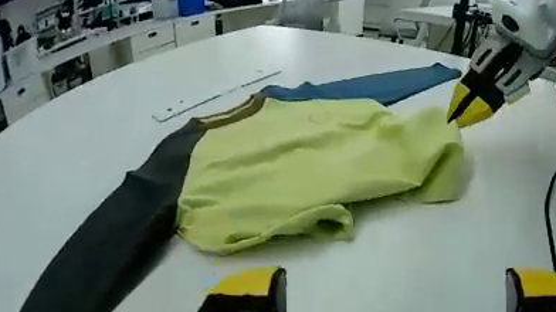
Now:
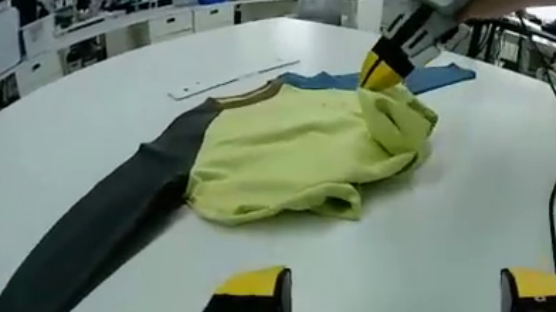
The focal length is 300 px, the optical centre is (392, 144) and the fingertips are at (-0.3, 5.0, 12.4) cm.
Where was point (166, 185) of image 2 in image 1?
[156, 216]
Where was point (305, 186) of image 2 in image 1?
[297, 210]
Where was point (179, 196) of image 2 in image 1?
[170, 226]
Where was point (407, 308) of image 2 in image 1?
out of view
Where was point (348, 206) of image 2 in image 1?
[340, 227]
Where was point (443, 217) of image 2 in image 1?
[438, 229]
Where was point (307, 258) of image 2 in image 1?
[303, 284]
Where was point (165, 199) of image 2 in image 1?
[156, 230]
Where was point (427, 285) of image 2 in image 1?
[426, 300]
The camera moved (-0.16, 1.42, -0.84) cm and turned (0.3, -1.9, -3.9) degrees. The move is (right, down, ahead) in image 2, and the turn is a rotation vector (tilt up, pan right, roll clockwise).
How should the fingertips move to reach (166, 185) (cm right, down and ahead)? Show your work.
Same point in image 1: (156, 216)
Lens distortion: too large to triangulate
Depth ≈ 21.2 cm
Right of the camera ≈ -20.4 cm
Down from the camera ≈ 3.6 cm
Offset = (right, down, depth) − fingertips = (-20.4, 3.6, 21.2) − (-0.3, 5.0, 12.4) = (-20.1, -1.4, 8.8) cm
Is that point where the fingertips would close? no
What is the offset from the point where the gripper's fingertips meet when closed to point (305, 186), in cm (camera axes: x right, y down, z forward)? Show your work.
Same point in image 1: (297, 210)
Lens distortion: small
Without the rotation = (297, 210) rotated by (-0.3, 1.9, 3.9) degrees = (303, 205)
Shift in y = 205 − 186 = 19 px
Pixels from centre = 205 − 144 = 61 px
Depth = (focal length × move down − pixels from centre × move ahead) / shift = (300 × 1.42 − 61 × (-0.84)) / 19 = (426 − (-51.24)) / 19 = 477.24 / 19 = 25.1 cm
Right of the camera ≈ -7.5 cm
Down from the camera ≈ 3.6 cm
Offset = (right, down, depth) − fingertips = (-7.5, 3.6, 25.1) − (-0.3, 5.0, 12.4) = (-7.2, -1.4, 12.7) cm
Is that point where the fingertips would close? no
